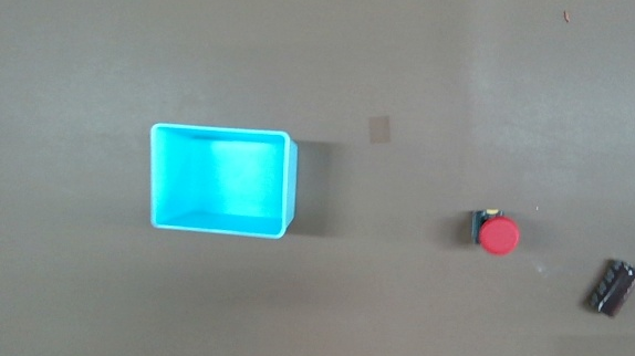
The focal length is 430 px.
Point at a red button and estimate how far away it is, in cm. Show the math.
Pixel: (500, 236)
Edges: (479, 236), (519, 236)
Apparent size = 519 - 479 = 40 px
Real size ≈ 3.8 cm
Distance from the camera = focal length × real size / apparent size = 430 × 3.8 / 40 = 40.9 cm
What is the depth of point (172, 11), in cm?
48.6
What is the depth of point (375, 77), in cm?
48.0
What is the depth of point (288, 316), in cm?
53.3
